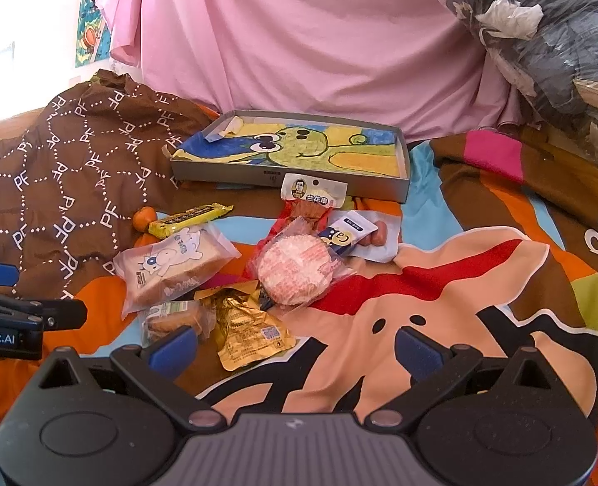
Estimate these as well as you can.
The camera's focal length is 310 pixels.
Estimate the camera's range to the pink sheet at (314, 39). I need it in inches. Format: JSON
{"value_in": 20.3}
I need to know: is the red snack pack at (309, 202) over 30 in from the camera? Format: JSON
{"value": false}
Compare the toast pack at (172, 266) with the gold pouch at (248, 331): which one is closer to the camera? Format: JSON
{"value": "gold pouch"}
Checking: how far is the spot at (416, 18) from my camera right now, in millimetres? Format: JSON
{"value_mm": 477}
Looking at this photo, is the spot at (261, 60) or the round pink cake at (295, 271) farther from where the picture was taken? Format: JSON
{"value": "spot at (261, 60)"}
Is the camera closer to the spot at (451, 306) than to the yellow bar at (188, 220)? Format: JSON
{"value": true}
